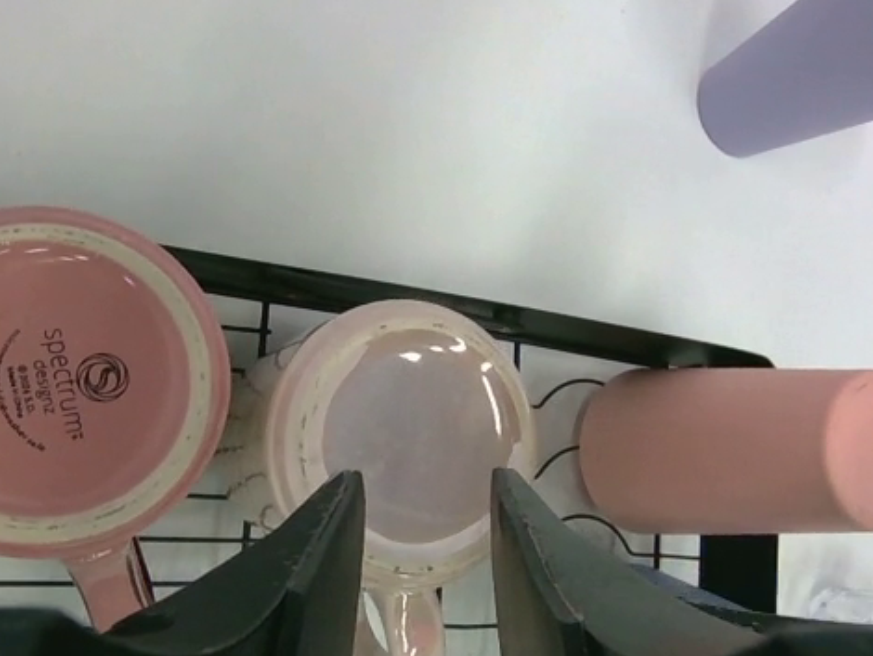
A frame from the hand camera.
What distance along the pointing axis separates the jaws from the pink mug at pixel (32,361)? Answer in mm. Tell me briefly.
Around 35 millimeters to go.
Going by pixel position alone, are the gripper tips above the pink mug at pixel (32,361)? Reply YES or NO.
NO.
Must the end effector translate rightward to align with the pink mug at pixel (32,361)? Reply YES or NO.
NO.
